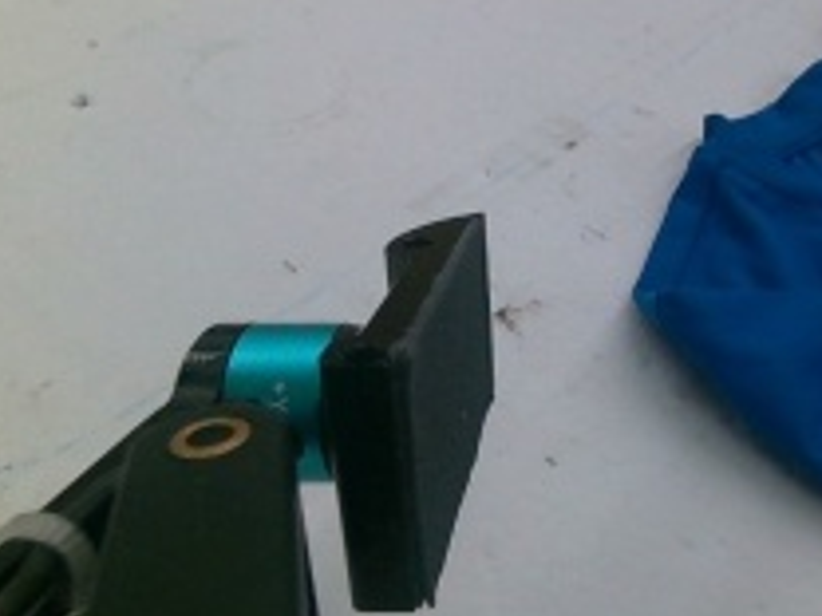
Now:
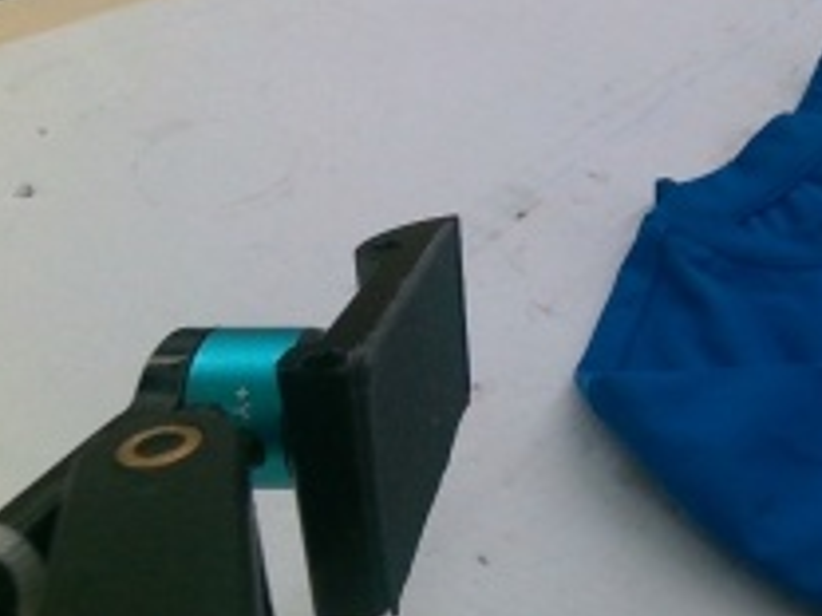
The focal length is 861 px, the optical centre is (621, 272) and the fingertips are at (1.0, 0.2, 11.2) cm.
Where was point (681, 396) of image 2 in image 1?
[739, 313]
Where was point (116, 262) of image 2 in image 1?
[177, 173]
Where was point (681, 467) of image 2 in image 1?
[741, 379]
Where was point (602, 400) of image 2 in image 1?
[662, 315]
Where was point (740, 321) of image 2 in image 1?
[788, 251]
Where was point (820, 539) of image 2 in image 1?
out of view
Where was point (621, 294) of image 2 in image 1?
[672, 222]
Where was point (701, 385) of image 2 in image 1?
[756, 304]
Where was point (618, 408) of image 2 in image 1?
[680, 321]
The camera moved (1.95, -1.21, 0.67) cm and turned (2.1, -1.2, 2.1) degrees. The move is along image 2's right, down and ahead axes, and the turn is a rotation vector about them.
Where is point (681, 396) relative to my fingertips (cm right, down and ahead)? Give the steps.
In image 1: (739, 313)
Lens distortion: small
With the camera's turn undone = (739, 313) rotated by (-2.1, 1.2, -2.1) degrees = (760, 340)
Parallax in x = 760 - 681 = 79 px
Pixels from centre = 760 - 621 = 139 px
Depth = (focal length * move right - pixels from centre * move ahead) / parallax = (861 * 1.95 - 139 * 0.67) / 79 = (1678.95 - 93.13) / 79 = 1585.82 / 79 = 20.1 cm
Right of the camera = (x - centre x) * depth / focal length = (681 - 621) * 20.1 / 861 = 1.4 cm
Down from the camera = (y - centre y) * depth / focal length = (396 - 272) * 20.1 / 861 = 2.9 cm
Offset = (right, down, depth) - fingertips = (1.4, 2.9, 20.1) - (1.0, 0.2, 11.2) = (0.4, 2.7, 8.9) cm
If I closed now, would that point be between the fingertips? no
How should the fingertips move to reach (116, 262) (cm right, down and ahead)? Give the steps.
In image 1: (177, 173)
Lens distortion: small
With the camera's turn undone = (177, 173) rotated by (-2.1, 1.2, -2.1) degrees = (198, 221)
Parallax in x = 198 - 116 = 82 px
Pixels from centre = 198 - 621 = -423 px
Depth = (focal length * move right - pixels from centre * move ahead) / parallax = (861 * 1.95 - (-423) * 0.67) / 82 = (1678.95 - (-283.41)) / 82 = 1962.36 / 82 = 23.9 cm
Right of the camera = (x - centre x) * depth / focal length = (116 - 621) * 23.9 / 861 = -14.0 cm
Down from the camera = (y - centre y) * depth / focal length = (262 - 272) * 23.9 / 861 = -0.3 cm
Offset = (right, down, depth) - fingertips = (-14.0, -0.3, 23.9) - (1.0, 0.2, 11.2) = (-15.0, -0.5, 12.7) cm
If I closed now, would that point be between the fingertips? no
